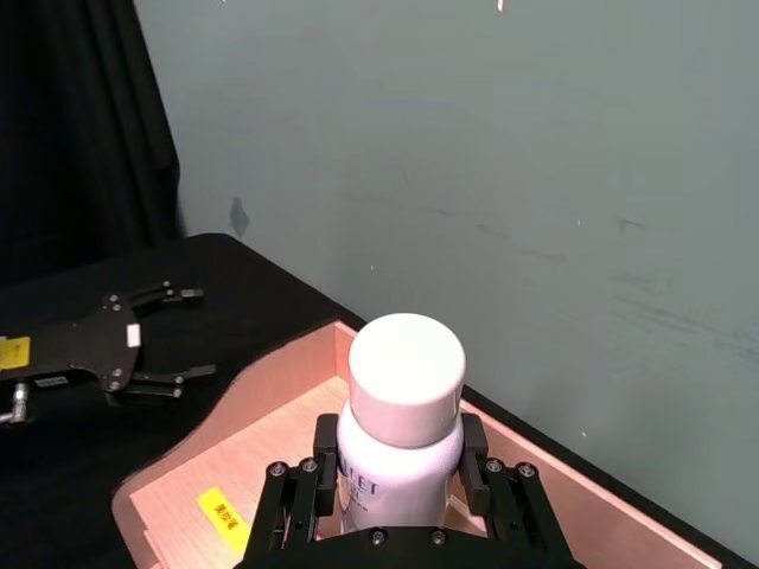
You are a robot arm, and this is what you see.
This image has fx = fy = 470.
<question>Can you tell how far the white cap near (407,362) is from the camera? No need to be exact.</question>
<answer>The estimated depth of the white cap near (407,362) from the camera is 13 cm.</answer>
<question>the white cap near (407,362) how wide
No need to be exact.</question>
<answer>Edge to edge, the white cap near (407,362) spans 3 cm.</answer>
